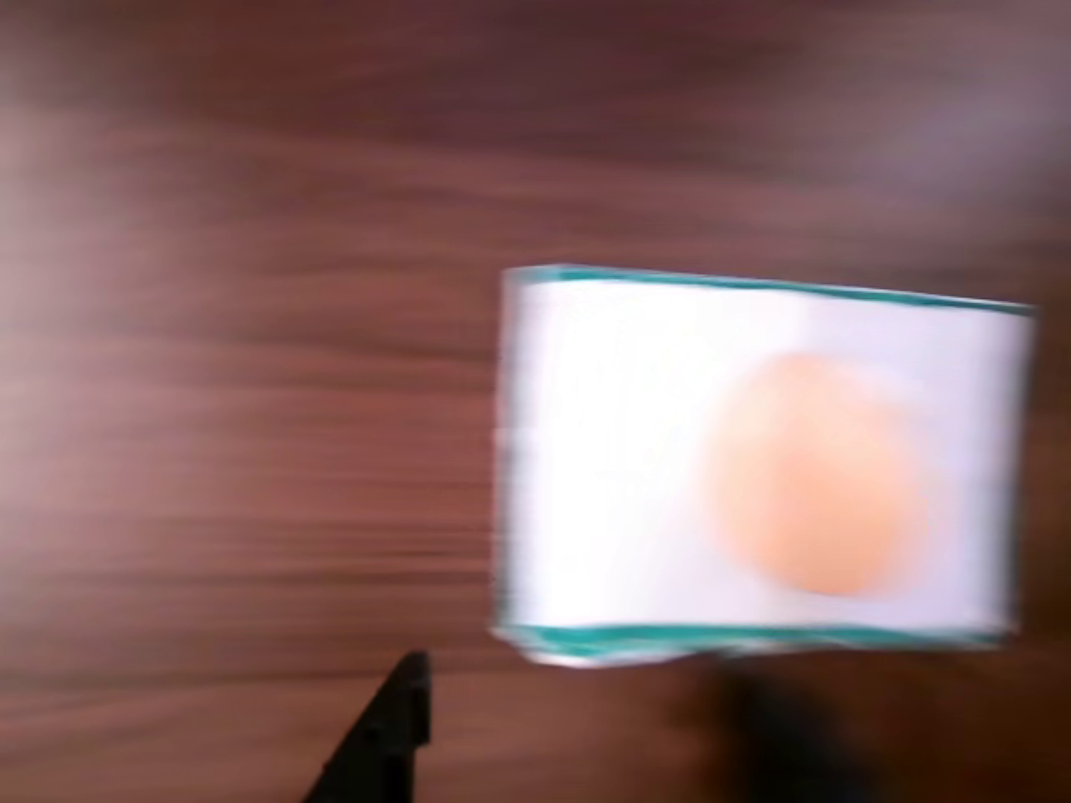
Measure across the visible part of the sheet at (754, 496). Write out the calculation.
Actual span ≈ 13.8 cm
Edge pixels: (744, 653), (770, 281)
Apparent span = √((770 - 744)² + (653 - 281)²) = 373 px
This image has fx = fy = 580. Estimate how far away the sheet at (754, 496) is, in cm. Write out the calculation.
Depth = focal length × actual span / apparent span = 580 × 13.8 / 373 = 21.5 cm
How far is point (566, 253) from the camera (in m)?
0.21
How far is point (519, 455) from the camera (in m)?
0.20
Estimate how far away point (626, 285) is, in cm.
20.8
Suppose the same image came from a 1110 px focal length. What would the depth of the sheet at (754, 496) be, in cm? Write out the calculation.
Depth = focal length × actual span / apparent span = 1110 × 13.8 / 373 = 41.1 cm
